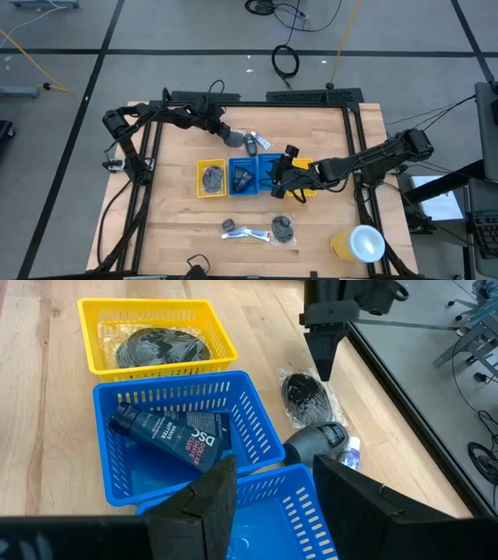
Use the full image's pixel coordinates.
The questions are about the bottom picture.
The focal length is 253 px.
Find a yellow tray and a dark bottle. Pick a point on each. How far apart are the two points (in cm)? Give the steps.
Yellow tray: pixel (222, 342), depth ~ 31.3 cm
Dark bottle: pixel (168, 435), depth ~ 22.4 cm
Offset in the image plane ~ 11.7 cm
Depth offset = 31.3 - 22.4 = 8.9 cm
Distance = sqrt(offset in the image plane**2 + depth offset**2) = sqrt(11.7**2 + 8.9**2) = 14.7 cm
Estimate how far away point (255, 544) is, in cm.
24.1
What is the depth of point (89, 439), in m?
0.250
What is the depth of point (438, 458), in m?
0.382
